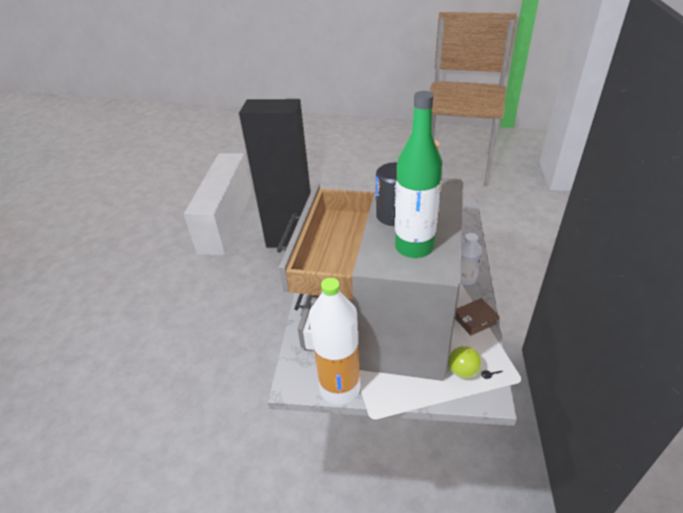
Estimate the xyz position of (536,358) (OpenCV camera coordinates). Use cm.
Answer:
(72.4, 37.6, 180.1)

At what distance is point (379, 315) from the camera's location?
950 mm

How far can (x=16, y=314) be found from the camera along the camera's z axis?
2.334 m

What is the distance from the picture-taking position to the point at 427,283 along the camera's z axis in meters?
0.870

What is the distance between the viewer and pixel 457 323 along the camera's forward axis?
1.169m

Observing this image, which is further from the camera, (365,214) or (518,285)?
(518,285)

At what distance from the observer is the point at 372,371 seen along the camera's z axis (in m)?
1.076

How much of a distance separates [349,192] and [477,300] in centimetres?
40.6

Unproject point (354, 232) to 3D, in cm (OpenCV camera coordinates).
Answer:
(3.1, -5.6, 113.3)

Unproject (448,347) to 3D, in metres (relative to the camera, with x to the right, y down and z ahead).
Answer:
(0.215, 0.181, 0.971)

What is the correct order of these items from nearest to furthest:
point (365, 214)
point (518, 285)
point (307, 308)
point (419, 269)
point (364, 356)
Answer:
point (419, 269) < point (364, 356) < point (307, 308) < point (365, 214) < point (518, 285)

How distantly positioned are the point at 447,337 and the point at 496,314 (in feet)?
0.829

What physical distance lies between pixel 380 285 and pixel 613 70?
87.4cm

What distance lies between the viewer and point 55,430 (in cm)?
185.0

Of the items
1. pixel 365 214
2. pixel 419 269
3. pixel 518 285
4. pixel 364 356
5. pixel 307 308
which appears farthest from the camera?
pixel 518 285

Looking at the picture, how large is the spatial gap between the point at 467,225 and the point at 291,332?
2.076 ft

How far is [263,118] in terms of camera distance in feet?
6.943

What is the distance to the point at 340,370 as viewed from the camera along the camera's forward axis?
37.06 inches

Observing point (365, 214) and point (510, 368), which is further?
point (365, 214)

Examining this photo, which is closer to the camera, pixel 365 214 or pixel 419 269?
pixel 419 269

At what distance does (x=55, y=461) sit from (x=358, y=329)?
4.747 feet

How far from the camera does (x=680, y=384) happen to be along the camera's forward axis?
897 mm

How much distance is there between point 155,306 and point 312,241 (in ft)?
4.878
